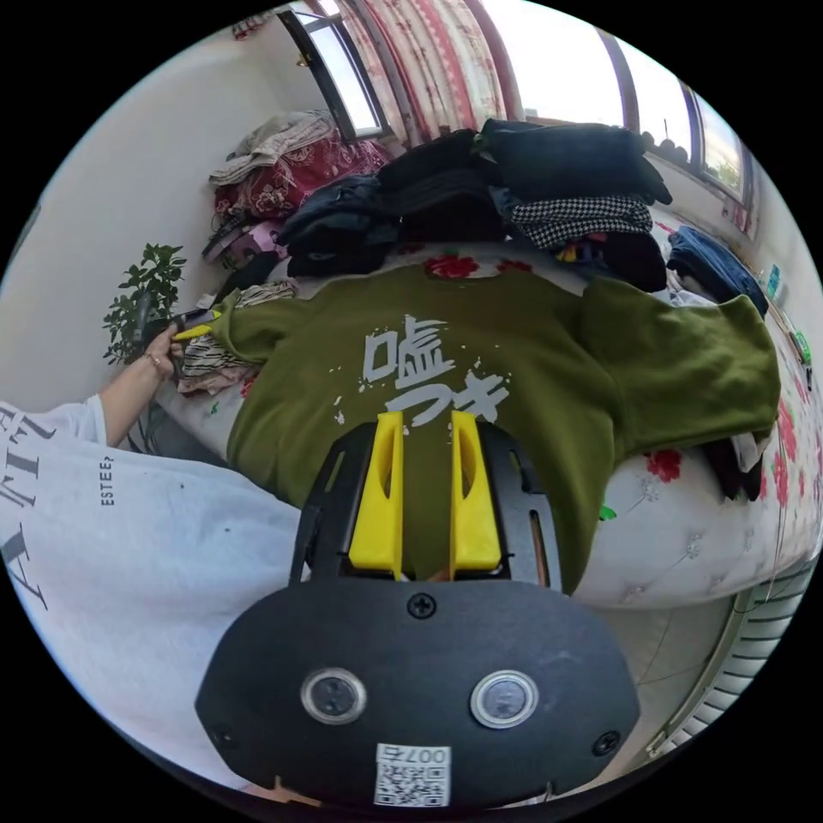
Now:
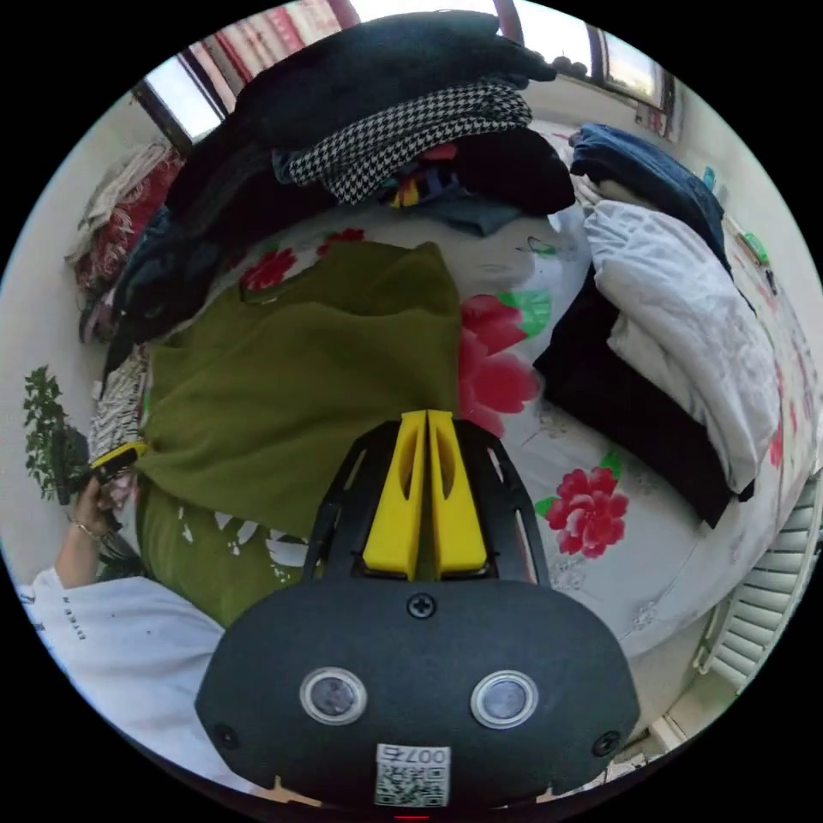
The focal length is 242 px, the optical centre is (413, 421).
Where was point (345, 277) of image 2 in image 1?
[527, 291]
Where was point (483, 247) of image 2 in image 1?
hidden
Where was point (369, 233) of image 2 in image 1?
[536, 270]
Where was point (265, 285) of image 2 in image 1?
[452, 275]
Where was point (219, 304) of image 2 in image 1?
[404, 273]
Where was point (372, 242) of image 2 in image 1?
[540, 277]
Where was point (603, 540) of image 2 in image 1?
[669, 473]
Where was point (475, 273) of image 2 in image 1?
hidden
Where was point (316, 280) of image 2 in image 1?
[503, 286]
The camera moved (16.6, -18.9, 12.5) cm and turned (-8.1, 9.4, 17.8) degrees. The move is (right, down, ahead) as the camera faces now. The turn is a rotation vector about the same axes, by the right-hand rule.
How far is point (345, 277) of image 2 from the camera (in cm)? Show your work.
Match in image 1: (527, 291)
Lens distortion: too large to triangulate
Depth by eye: about 30.6 cm
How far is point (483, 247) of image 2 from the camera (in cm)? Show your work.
Match in image 1: hidden, so can't triangulate
Depth by eye: about 28.8 cm
